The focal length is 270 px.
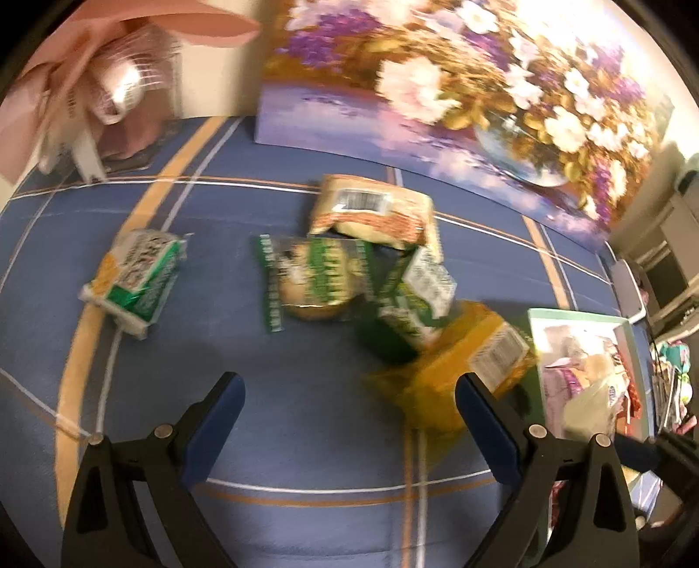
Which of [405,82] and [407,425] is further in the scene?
[405,82]

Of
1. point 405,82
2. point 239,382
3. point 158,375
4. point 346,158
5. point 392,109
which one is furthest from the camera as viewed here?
point 346,158

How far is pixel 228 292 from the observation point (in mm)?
159

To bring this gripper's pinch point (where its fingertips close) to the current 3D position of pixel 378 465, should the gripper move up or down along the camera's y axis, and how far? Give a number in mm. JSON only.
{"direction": "down", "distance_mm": 59}

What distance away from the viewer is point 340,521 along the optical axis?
109mm

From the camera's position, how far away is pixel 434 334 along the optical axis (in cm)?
14.9

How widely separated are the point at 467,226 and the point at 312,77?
0.217m

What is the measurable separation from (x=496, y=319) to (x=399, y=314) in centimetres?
6.1

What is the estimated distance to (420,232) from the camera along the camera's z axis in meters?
0.185

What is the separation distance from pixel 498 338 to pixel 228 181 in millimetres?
243

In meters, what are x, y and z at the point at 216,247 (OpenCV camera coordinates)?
(-0.094, -0.037, 0.173)

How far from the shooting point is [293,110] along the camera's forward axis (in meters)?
0.218

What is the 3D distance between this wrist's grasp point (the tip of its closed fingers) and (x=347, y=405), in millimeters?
28

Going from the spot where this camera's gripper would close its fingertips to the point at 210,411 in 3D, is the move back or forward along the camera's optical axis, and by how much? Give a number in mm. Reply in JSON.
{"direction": "back", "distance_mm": 53}

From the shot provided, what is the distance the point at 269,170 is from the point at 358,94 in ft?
0.384

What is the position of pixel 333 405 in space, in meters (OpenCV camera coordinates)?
(-0.008, 0.059, 0.142)

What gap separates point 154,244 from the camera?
0.134 meters

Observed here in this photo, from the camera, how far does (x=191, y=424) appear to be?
6.8cm

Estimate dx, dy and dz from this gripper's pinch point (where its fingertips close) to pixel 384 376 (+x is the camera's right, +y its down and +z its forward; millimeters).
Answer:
(22, 11, 23)

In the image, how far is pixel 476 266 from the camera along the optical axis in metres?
0.223

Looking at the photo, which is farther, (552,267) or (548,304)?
(552,267)

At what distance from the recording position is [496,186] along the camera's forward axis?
0.277 metres

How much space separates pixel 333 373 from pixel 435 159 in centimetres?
25.0

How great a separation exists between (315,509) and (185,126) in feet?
1.349

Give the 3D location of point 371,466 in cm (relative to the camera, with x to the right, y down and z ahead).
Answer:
(1.3, 9.3, 12.8)

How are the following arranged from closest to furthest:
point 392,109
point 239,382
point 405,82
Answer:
point 239,382
point 405,82
point 392,109

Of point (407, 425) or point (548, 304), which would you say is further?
point (548, 304)
